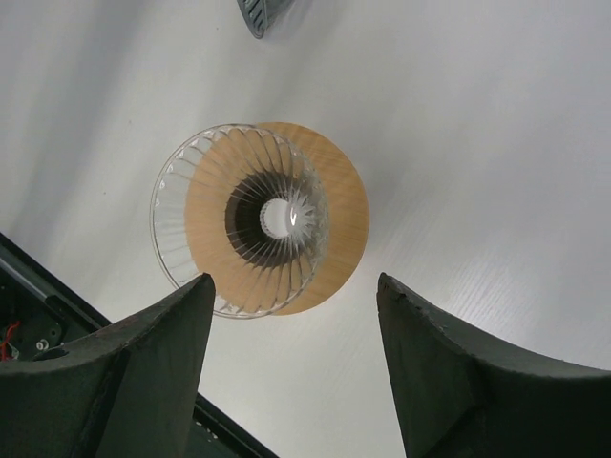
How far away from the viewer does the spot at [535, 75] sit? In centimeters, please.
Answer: approx. 31.3cm
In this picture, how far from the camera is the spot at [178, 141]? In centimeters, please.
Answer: approx. 40.8cm
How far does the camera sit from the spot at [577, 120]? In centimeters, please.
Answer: approx. 30.6cm
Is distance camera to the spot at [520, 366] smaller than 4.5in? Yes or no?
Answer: yes
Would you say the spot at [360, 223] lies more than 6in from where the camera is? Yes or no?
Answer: yes
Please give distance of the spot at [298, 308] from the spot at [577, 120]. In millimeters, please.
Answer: approx. 279mm
